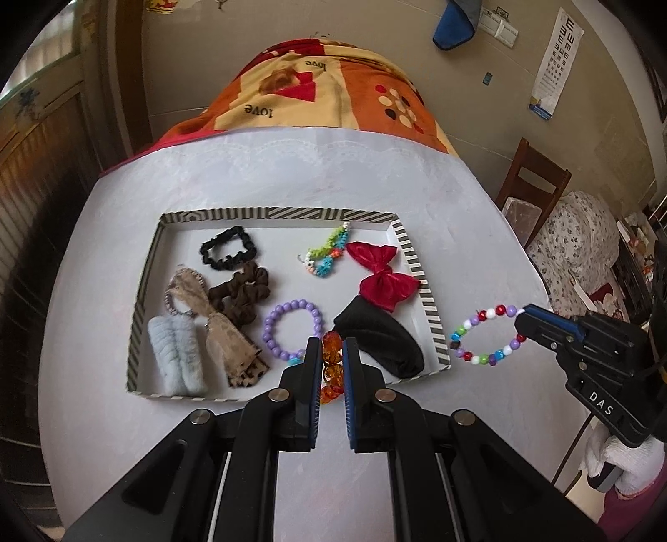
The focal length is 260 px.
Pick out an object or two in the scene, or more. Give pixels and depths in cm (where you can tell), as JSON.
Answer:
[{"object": "red satin bow", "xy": [385, 282], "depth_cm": 30.2}, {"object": "striped tray", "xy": [424, 290], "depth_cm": 29.9}, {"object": "black scrunchie", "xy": [227, 248], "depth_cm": 30.8}, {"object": "pale blue furry clip", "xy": [175, 355], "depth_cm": 19.3}, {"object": "purple bead bracelet", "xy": [292, 329]}, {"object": "green-and-teal beaded strand", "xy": [325, 252]}]

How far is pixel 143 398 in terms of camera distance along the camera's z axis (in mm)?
191

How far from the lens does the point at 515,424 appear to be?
0.25m

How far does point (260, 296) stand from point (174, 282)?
0.11 metres

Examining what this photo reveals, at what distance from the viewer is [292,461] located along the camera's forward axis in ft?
0.65

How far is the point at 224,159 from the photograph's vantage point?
1.129ft

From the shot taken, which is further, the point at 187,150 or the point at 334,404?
the point at 187,150

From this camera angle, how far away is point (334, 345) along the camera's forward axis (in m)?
0.13

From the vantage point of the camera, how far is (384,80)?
1.599ft

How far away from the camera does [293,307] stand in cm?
28.0

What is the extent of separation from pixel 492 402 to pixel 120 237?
569mm

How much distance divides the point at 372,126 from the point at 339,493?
557mm

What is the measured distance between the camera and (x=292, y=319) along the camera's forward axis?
277 mm

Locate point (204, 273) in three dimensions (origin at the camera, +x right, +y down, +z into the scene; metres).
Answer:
(-0.156, -0.008, 0.283)

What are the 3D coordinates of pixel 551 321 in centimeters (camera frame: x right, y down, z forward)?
(16.0, 3.0, 13.5)

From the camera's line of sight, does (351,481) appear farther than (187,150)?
No

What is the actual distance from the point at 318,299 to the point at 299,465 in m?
0.18

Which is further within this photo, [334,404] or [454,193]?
[454,193]
